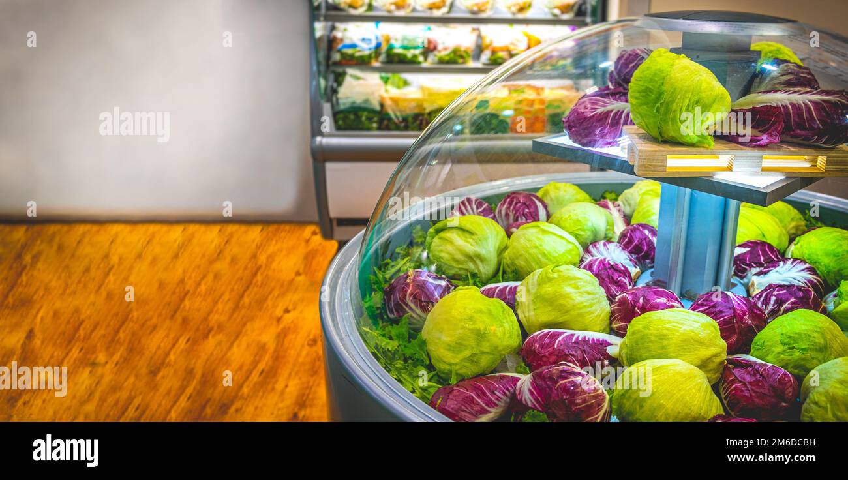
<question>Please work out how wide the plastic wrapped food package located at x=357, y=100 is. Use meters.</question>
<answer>The plastic wrapped food package located at x=357, y=100: about 0.190 meters.</answer>
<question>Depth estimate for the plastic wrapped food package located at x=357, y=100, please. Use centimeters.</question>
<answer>Approximately 412.5 centimeters.</answer>
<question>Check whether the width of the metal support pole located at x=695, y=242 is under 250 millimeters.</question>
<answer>Yes</answer>
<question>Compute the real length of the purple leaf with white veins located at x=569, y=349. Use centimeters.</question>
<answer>14.3 centimeters.</answer>
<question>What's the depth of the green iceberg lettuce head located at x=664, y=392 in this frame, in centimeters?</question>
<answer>140.4 centimeters, roughly.</answer>
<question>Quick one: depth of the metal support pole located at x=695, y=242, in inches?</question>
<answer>It's 65.6 inches away.</answer>
